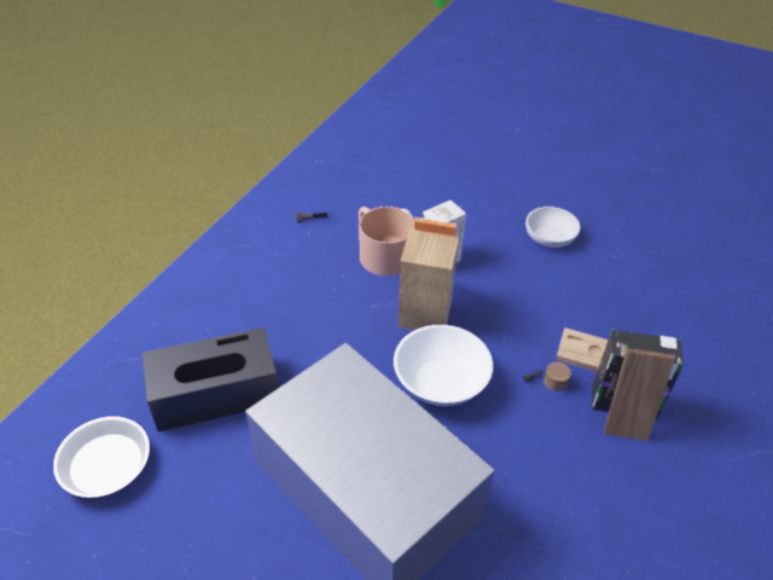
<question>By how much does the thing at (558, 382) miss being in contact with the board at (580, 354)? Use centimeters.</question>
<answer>2.1</answer>
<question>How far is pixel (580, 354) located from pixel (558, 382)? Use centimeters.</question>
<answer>6.6</answer>
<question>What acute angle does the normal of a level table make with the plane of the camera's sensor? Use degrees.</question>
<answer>46</answer>
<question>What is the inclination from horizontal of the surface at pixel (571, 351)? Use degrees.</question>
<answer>0</answer>
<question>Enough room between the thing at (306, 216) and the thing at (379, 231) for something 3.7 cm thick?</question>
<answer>Yes</answer>
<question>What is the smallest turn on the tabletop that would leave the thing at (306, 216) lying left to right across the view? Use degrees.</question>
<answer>10</answer>
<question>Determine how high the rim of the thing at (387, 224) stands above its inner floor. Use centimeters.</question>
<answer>5.6</answer>
